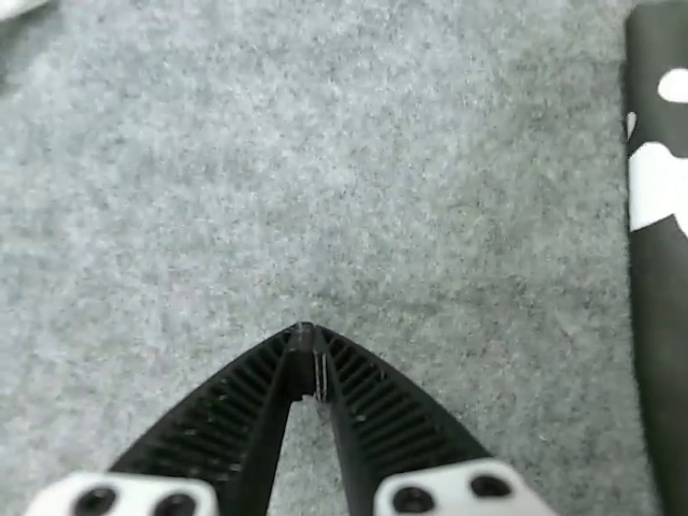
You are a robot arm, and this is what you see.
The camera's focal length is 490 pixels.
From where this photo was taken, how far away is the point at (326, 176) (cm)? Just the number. 14.1
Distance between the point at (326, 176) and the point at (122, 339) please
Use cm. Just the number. 7.2
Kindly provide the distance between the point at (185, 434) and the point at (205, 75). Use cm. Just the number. 10.1
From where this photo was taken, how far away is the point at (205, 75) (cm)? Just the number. 14.3
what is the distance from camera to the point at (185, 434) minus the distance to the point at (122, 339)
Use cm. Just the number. -4.3
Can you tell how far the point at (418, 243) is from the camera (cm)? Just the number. 14.1
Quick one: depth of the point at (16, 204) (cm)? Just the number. 13.4
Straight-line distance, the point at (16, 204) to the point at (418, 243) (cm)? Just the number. 11.2
